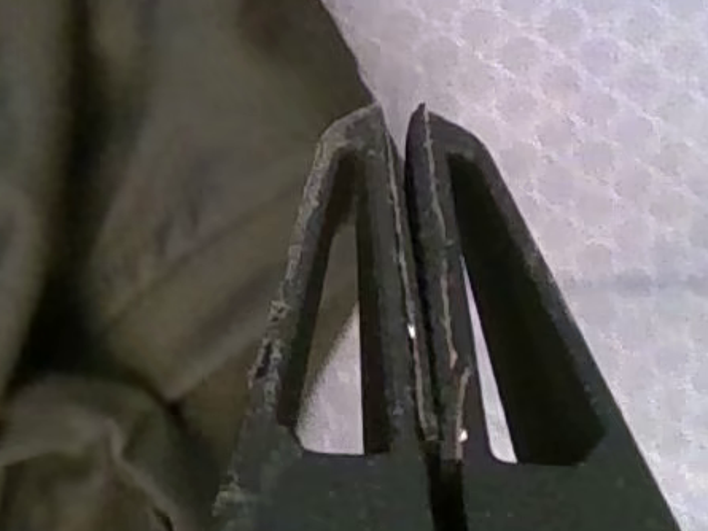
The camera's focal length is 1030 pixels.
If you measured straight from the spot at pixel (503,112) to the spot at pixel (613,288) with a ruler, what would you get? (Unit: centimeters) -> About 3.8 centimeters apart.
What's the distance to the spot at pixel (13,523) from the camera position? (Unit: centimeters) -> About 17.6 centimeters from the camera.
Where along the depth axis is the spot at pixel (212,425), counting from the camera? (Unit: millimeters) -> I'd estimate 171 millimeters.
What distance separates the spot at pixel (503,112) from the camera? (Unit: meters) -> I'd say 0.172 meters.
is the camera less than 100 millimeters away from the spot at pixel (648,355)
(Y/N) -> N
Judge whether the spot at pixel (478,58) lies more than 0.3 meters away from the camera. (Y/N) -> N
